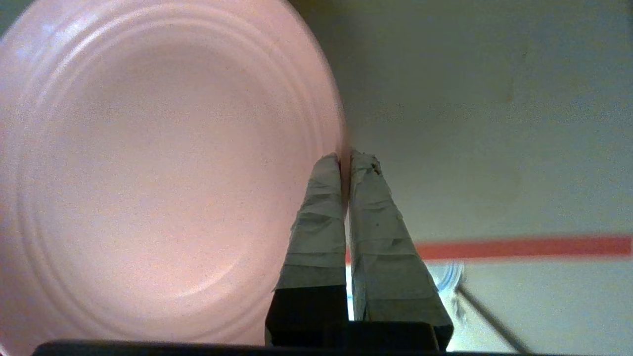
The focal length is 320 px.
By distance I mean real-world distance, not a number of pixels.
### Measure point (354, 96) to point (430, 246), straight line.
0.190 m

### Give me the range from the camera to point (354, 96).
0.365 m

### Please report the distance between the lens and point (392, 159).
0.369 m

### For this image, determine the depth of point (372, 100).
0.363 m

